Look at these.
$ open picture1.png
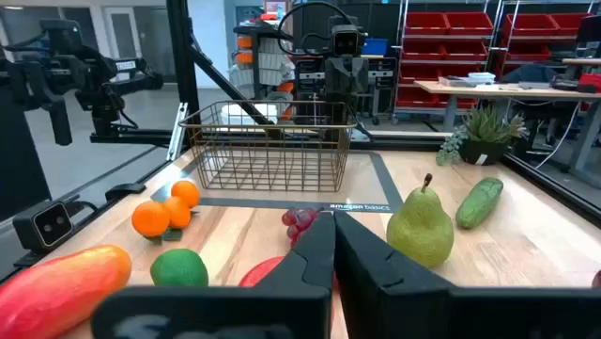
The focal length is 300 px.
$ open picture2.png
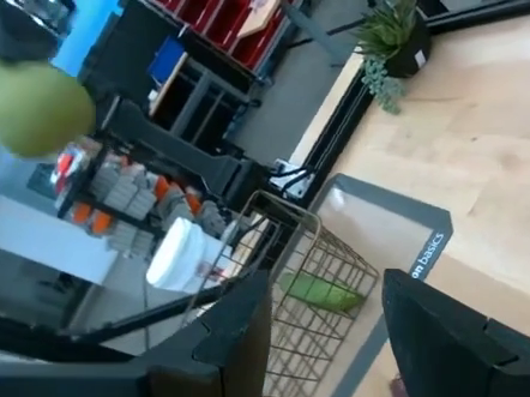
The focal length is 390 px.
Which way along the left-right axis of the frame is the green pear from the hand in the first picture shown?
right
